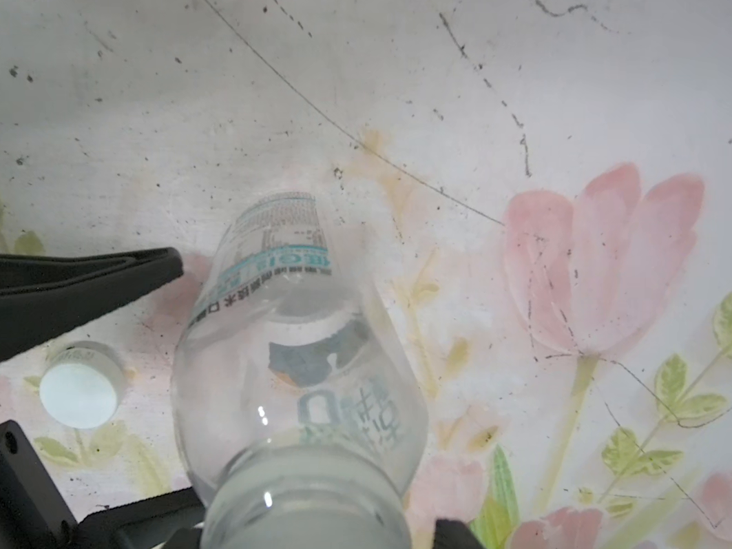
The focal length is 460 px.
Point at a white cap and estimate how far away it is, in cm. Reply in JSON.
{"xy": [84, 375], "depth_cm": 23.6}
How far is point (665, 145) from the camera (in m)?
0.22
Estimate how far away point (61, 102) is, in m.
0.20
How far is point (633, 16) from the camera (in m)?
0.20
